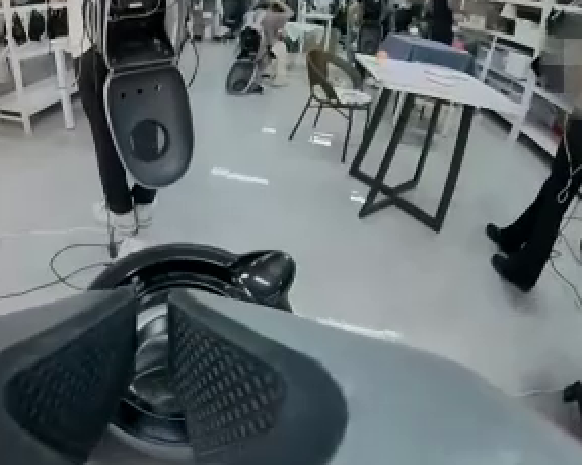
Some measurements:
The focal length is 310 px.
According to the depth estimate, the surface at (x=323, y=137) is 8.2 ft from the camera.
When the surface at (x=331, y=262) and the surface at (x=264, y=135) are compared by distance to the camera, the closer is the surface at (x=331, y=262).
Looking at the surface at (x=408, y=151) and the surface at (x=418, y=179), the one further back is the surface at (x=408, y=151).
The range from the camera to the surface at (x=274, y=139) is 7.7 ft.
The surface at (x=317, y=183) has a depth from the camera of 6.4 ft.
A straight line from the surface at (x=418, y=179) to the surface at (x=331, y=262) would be 3.2 ft long.
